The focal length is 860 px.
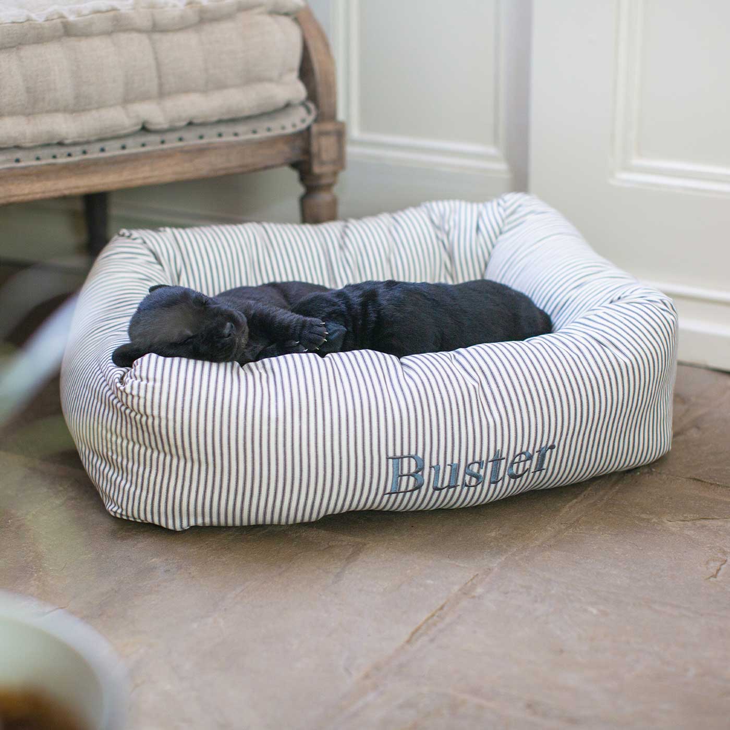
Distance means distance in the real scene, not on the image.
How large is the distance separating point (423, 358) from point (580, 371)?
218 millimetres

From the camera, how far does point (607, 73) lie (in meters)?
1.77

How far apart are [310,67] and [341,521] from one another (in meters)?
1.04

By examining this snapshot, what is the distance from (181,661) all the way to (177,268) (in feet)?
2.80

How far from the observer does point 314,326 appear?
123 centimetres

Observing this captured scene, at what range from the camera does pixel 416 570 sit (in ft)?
3.57

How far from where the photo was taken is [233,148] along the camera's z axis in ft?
5.74

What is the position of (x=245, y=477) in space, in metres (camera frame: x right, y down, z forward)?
(-0.16, 0.15, 1.12)

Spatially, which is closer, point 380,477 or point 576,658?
point 576,658

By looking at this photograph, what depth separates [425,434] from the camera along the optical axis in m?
1.13

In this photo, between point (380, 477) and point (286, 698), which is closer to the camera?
point (286, 698)

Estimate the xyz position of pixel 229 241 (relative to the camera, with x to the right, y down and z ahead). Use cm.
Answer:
(-26, -24, 167)

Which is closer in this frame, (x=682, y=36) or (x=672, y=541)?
(x=672, y=541)

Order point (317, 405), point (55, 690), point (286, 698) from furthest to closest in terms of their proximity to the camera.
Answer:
point (317, 405) > point (286, 698) > point (55, 690)

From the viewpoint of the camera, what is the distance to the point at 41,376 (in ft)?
5.75

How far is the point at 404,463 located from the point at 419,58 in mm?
1281

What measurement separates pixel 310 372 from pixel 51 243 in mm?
1713

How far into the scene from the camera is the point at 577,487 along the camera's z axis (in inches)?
51.0

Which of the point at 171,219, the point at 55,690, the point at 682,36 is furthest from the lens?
the point at 171,219

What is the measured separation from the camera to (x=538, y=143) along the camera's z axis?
189 centimetres

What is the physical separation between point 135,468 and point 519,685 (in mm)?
570

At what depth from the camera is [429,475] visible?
1.15 m

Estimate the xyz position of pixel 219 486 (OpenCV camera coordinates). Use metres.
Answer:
(-0.19, 0.16, 1.12)
